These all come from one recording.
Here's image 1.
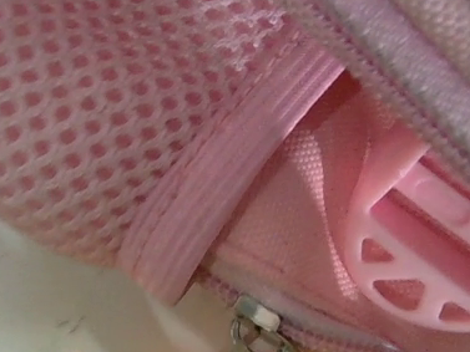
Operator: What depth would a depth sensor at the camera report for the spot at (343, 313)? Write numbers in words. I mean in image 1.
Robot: eight centimetres
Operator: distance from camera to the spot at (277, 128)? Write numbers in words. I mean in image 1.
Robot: eight centimetres
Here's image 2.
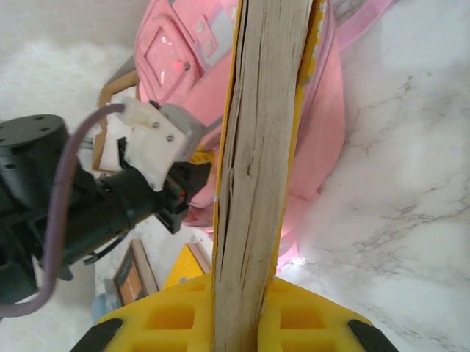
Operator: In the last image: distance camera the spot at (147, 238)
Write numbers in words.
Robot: sixty-one centimetres
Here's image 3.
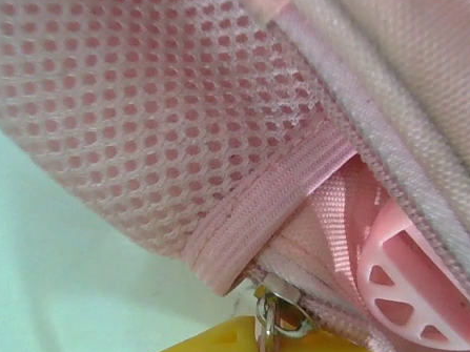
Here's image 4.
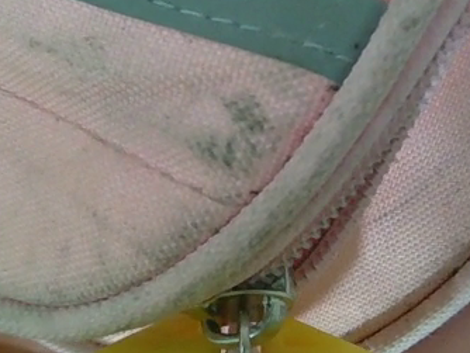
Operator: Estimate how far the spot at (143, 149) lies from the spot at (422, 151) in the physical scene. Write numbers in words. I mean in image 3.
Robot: five centimetres
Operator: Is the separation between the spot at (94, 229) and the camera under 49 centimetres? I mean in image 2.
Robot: yes
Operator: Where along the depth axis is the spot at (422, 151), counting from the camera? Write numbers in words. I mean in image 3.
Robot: six centimetres
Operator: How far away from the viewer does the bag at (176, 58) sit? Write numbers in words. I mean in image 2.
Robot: forty-seven centimetres
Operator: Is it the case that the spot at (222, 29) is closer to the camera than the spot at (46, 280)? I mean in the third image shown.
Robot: yes
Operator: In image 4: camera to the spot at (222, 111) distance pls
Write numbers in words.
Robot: seven centimetres
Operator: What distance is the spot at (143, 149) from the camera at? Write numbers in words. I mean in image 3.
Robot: eight centimetres
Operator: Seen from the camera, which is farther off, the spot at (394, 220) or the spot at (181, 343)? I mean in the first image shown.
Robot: the spot at (181, 343)
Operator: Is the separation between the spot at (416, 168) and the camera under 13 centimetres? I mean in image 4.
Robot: yes
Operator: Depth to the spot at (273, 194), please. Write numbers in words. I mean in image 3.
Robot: eight centimetres
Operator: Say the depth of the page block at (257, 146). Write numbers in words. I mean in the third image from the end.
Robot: six centimetres
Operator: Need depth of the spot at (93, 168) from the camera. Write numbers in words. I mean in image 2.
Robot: seventy-three centimetres
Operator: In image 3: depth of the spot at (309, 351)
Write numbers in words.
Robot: seven centimetres
